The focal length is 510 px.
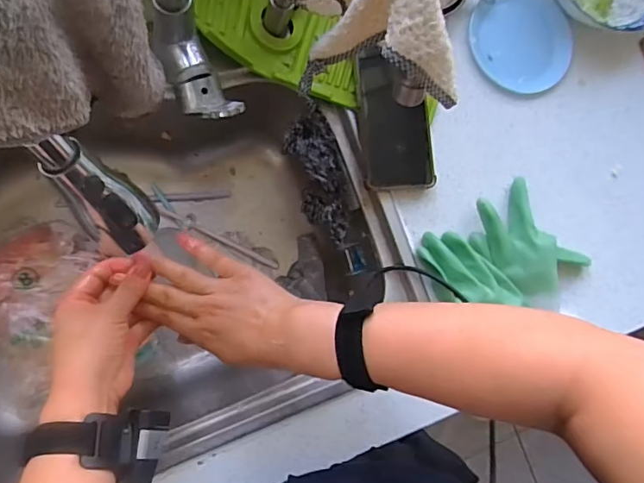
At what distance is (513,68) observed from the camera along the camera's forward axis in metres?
0.602

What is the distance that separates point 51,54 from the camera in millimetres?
203

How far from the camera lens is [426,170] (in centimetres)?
54.9

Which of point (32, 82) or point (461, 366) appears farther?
point (461, 366)

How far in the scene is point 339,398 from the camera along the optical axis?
0.528 m

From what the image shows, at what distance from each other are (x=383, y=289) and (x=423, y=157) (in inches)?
5.79

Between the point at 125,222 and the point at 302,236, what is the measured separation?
41.1cm

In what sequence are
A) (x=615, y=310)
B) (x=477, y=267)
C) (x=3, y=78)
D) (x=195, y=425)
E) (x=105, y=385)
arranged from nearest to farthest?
(x=3, y=78), (x=105, y=385), (x=195, y=425), (x=477, y=267), (x=615, y=310)

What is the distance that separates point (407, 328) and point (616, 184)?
42.4 centimetres

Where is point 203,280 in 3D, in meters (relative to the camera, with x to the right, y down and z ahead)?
(-0.099, 0.032, 0.409)

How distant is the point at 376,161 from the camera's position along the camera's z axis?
531 millimetres

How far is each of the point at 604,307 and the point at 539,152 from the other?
0.629 feet

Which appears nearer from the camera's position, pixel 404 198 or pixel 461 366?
pixel 461 366

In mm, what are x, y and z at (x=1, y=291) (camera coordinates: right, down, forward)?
(-377, 59, 561)

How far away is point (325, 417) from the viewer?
52.3 cm

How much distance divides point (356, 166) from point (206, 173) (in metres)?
0.256

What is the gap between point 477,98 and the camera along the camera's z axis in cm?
58.7

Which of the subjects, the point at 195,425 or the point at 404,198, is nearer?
the point at 195,425

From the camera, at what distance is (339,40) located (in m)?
0.359

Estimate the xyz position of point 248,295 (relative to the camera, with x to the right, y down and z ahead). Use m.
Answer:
(-0.061, 0.044, 0.408)

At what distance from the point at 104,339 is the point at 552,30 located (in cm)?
58.0

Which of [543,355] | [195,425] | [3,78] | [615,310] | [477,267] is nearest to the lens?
[3,78]

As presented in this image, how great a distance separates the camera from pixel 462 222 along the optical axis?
577mm
